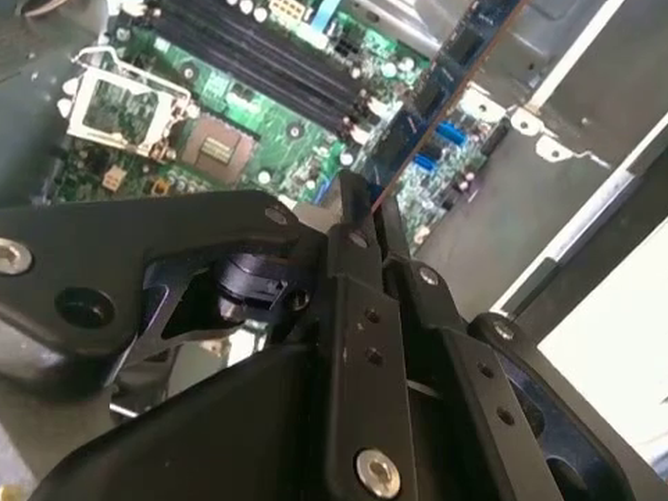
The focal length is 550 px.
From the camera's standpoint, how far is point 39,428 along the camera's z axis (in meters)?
0.065

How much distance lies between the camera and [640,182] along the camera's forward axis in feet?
0.671

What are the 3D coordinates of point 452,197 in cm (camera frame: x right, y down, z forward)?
(8.1, -3.6, 37.2)

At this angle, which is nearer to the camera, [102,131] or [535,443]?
[535,443]

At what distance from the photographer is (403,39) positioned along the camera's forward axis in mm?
331

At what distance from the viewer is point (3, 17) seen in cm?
29.6

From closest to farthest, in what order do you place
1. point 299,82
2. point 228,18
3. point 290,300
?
1. point 290,300
2. point 228,18
3. point 299,82

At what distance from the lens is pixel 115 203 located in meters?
0.092

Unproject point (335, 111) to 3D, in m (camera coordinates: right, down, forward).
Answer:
(0.001, -0.088, 0.343)

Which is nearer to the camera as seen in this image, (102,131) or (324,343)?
(324,343)

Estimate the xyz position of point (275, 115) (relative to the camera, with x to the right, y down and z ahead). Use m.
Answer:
(-0.038, -0.087, 0.351)

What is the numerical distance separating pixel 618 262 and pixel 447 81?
124 mm

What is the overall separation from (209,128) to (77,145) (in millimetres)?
91

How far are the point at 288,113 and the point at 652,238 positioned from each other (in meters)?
0.291

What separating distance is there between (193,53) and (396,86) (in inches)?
4.93

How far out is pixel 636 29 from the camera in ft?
0.908

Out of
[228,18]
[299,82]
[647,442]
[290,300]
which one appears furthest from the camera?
[647,442]

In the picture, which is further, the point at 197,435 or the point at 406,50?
the point at 406,50

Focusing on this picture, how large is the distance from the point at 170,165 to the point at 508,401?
0.328 m

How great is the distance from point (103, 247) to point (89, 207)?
0.40 inches

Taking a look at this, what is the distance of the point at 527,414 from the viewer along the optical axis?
0.340 ft

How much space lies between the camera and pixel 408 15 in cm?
32.7

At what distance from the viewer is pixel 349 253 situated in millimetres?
113
